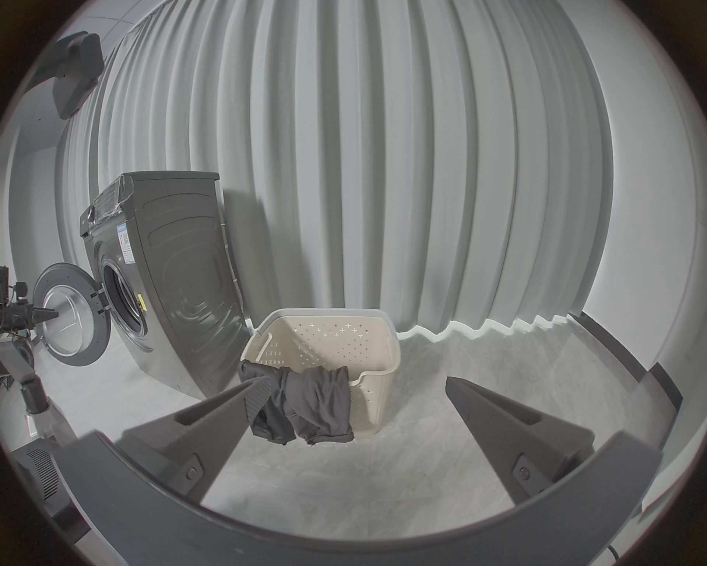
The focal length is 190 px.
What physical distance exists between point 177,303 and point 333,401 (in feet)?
1.86

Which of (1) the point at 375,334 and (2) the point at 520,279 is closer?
(1) the point at 375,334

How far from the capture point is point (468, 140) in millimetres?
593

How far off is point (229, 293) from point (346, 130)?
2.775 feet

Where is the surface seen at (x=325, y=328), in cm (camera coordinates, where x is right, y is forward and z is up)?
(-9.7, 63.2, -15.4)

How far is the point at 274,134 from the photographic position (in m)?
0.65

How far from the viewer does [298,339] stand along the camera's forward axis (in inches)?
25.63

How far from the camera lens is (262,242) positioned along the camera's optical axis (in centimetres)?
87.6

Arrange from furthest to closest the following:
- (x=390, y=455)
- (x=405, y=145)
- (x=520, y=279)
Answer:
(x=520, y=279) > (x=405, y=145) > (x=390, y=455)

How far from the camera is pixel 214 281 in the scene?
65.0cm

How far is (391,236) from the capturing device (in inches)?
33.14

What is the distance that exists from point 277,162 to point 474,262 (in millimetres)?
1040

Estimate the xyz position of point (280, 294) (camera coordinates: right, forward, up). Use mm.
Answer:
(-377, 942, -64)

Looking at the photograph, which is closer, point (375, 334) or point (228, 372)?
point (375, 334)

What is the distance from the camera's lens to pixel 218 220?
65.7cm

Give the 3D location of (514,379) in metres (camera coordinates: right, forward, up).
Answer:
(0.734, 0.657, -0.445)

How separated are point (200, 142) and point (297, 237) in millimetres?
725

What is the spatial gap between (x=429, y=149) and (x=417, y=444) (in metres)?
1.10

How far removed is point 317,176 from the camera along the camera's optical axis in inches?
27.81

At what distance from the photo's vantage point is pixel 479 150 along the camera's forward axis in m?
0.66

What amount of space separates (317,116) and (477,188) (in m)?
0.76

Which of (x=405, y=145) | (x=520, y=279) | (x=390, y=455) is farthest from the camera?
(x=520, y=279)

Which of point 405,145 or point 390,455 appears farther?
point 405,145
